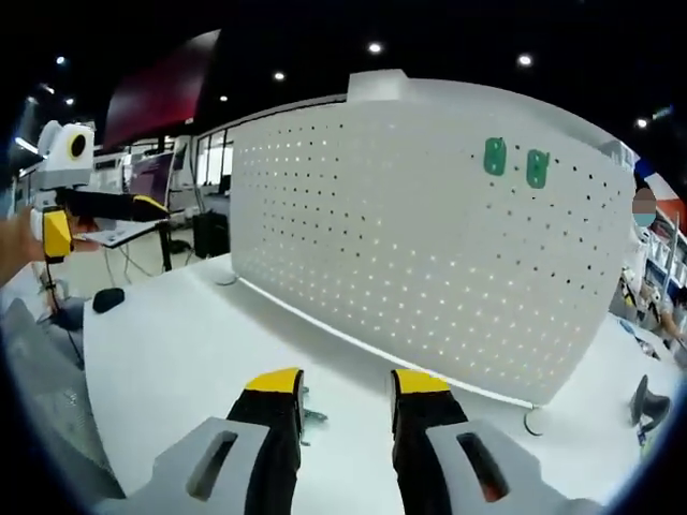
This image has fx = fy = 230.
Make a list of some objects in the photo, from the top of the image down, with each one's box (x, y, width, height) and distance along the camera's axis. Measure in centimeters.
white pegboard: [230, 101, 403, 303], 23.2 cm
green plastic hook: [483, 137, 24, 39], 18.6 cm
black chair: [218, 175, 14, 19], 248.5 cm

